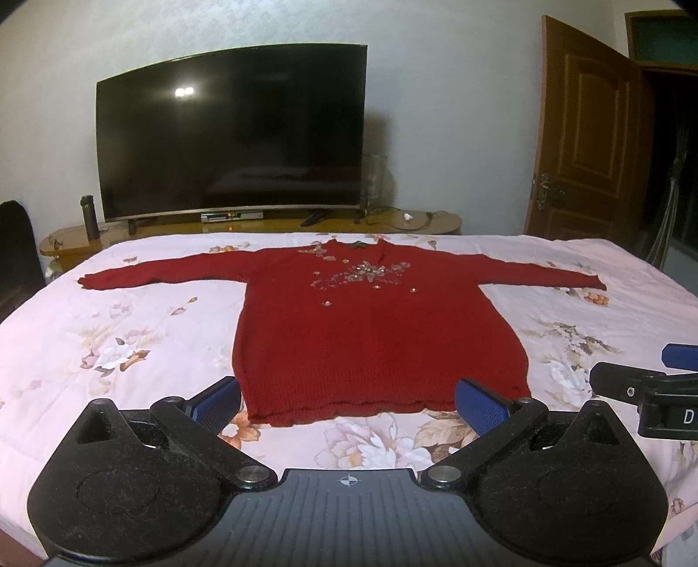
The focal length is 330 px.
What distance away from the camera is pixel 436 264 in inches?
28.67

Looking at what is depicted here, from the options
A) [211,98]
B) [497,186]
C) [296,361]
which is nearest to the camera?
[296,361]

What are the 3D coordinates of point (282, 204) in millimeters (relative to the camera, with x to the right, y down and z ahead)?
(-272, -399, 1290)

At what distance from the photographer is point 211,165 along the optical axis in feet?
3.844

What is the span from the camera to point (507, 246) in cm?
90.2

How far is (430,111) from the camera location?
137.9cm

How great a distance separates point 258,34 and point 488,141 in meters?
1.282

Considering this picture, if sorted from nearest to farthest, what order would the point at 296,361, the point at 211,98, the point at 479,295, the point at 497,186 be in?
the point at 296,361, the point at 479,295, the point at 211,98, the point at 497,186

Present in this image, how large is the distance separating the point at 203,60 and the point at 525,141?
1621mm

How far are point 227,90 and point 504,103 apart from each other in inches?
52.86

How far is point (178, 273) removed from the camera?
621mm

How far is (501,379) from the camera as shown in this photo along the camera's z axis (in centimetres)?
38.1

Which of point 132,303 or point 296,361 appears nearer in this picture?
point 296,361

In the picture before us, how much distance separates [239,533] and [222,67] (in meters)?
1.426

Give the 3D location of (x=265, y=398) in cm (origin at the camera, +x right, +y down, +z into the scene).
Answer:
(-9.3, 10.7, 34.8)

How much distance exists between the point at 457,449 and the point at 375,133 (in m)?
1.476

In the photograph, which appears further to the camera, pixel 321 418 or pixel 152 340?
pixel 152 340

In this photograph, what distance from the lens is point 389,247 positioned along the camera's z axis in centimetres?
79.6

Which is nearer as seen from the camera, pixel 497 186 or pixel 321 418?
pixel 321 418

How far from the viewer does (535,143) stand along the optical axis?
1.444m

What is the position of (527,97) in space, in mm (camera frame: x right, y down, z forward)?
(960, -1107, 1316)

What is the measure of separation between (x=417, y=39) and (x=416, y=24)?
9.0 cm

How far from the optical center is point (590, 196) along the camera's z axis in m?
1.446
